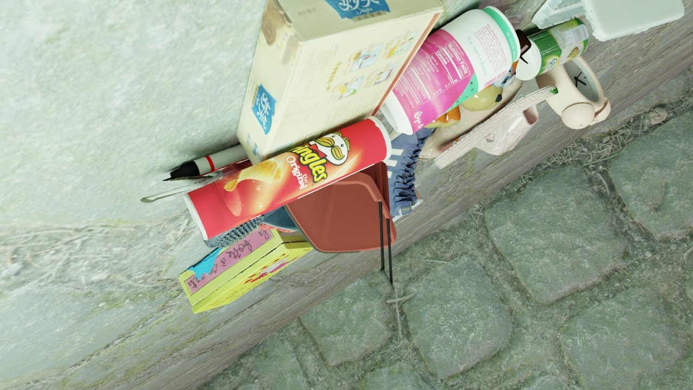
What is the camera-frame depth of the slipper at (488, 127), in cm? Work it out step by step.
Edges: (439, 168), (557, 88)
True span parallel to the image plane ~ 24.4 cm
Span in the image = sqrt((557 - 439)**2 + (168 - 88)**2) = 143 px
Focal length ~ 500 px
Depth = focal length * true span / span in the image = 500 * 24.4 / 143 = 85.3 cm
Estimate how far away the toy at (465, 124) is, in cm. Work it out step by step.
Edges: (419, 158), (522, 81)
True span parallel to the image plane ~ 23.5 cm
Span in the image = sqrt((522 - 419)**2 + (158 - 81)**2) = 129 px
Depth = focal length * true span / span in the image = 500 * 23.5 / 129 = 91.1 cm
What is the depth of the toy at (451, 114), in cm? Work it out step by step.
Edges: (525, 34), (436, 127)
True span parallel to the image plane ~ 18.2 cm
Span in the image = sqrt((525 - 436)**2 + (127 - 34)**2) = 129 px
Depth = focal length * true span / span in the image = 500 * 18.2 / 129 = 70.5 cm
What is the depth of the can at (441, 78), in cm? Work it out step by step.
Edges: (380, 109), (513, 27)
True span parallel to the image plane ~ 18.6 cm
Span in the image = sqrt((513 - 380)**2 + (109 - 27)**2) = 156 px
Depth = focal length * true span / span in the image = 500 * 18.6 / 156 = 59.6 cm
